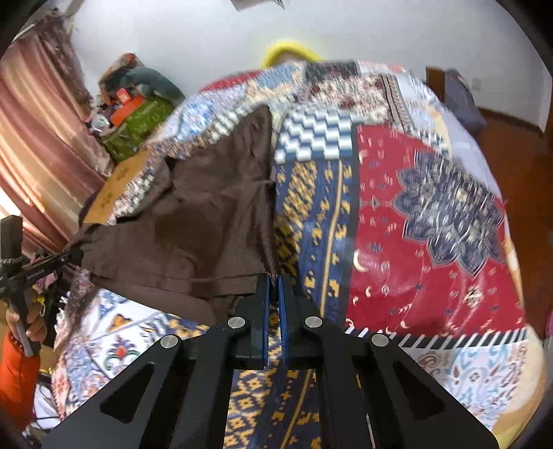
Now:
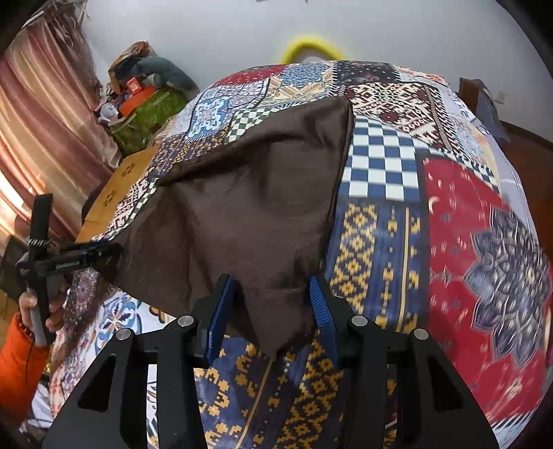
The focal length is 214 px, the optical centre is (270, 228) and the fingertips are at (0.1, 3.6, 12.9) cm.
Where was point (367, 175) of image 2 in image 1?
[311, 145]
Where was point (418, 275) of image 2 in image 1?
[349, 203]
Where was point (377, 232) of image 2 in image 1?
[317, 179]
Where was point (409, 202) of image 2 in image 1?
[343, 157]
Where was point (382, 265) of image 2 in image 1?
[320, 199]
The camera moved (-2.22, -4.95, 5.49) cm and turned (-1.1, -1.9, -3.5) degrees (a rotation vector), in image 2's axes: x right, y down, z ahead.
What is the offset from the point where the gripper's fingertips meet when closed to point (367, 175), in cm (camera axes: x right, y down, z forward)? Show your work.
In image 1: (311, 145)
Lens distortion: too large to triangulate
Depth by eye ~ 16.0 cm
Right of the camera ~ 8.0 cm
Down from the camera ~ -4.3 cm
Offset = (right, down, depth) - fingertips = (8.0, -4.3, 16.0) - (0.1, 3.6, 12.9) = (7.9, -7.9, 3.1) cm
Between the fingers? no
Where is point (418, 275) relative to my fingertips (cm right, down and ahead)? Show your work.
In image 1: (349, 203)
Lens distortion: too large to triangulate
Depth by eye ~ 11.0 cm
Right of the camera ~ 9.5 cm
Down from the camera ~ 3.0 cm
Offset = (right, down, depth) - fingertips = (9.5, 3.0, 11.0) - (0.1, 3.6, 12.9) = (9.4, -0.6, -1.9) cm
Between the fingers? no
